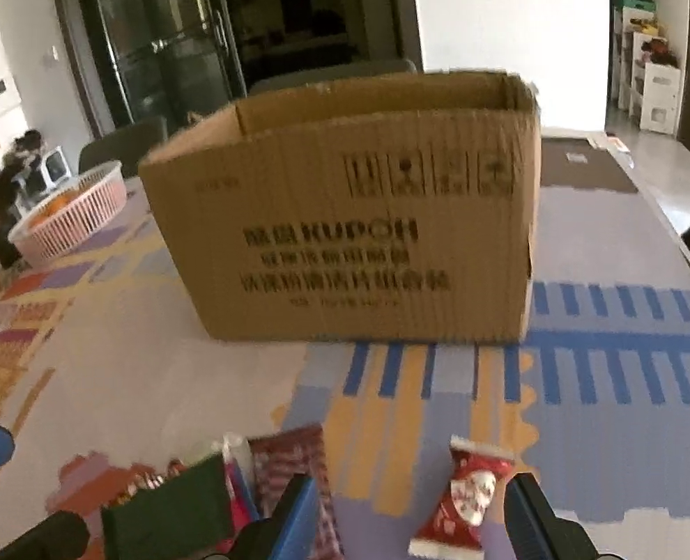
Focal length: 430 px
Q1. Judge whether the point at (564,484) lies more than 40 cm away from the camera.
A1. No

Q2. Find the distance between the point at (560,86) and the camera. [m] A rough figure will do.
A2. The point at (560,86) sits about 1.17 m away.

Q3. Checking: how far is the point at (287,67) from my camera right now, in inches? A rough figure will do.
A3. Around 125 in.

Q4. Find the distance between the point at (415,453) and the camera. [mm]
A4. 213 mm from the camera.

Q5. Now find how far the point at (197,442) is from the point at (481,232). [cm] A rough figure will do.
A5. ~21 cm

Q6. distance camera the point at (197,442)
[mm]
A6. I'd estimate 251 mm.

